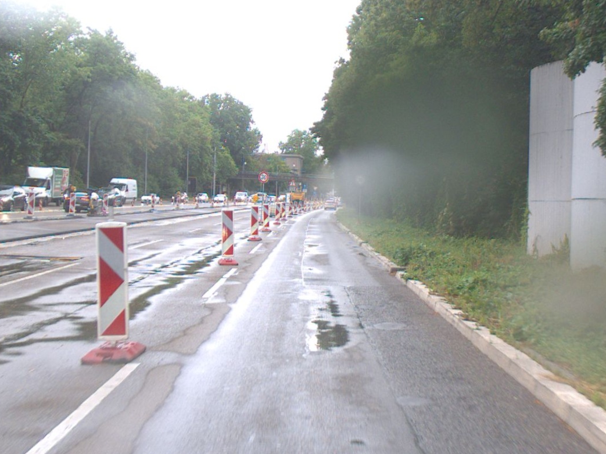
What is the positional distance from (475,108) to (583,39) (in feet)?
50.7

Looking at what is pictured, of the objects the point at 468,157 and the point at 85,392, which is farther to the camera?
the point at 468,157

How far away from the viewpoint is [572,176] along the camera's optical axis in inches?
810

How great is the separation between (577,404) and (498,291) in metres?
6.85

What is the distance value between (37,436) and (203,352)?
3.44 m

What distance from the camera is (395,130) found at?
38.8 metres

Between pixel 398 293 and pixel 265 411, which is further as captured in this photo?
pixel 398 293

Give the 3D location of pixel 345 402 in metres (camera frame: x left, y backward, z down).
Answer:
(-0.33, -7.33, 1.30)

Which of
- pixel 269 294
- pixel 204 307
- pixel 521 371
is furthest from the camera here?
pixel 269 294

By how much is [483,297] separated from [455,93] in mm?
17787

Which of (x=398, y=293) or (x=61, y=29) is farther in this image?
(x=61, y=29)

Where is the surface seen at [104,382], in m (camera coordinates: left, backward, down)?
(1.78, -8.50, 1.33)

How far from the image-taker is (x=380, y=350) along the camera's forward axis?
390 inches

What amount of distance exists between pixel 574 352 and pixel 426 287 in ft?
23.9

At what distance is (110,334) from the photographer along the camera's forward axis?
9.08m

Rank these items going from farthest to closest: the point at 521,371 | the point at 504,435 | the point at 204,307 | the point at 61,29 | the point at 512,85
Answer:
the point at 61,29, the point at 512,85, the point at 204,307, the point at 521,371, the point at 504,435

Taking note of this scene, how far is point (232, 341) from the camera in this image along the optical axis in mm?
10512

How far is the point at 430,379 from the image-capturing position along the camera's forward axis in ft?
27.8

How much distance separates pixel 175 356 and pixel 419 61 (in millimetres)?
29890

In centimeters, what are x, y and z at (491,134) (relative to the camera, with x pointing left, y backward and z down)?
(-619, -3053, -287)

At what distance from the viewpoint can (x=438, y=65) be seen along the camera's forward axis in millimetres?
30559

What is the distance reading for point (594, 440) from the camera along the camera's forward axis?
20.3 ft

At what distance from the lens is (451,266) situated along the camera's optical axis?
18.8 meters
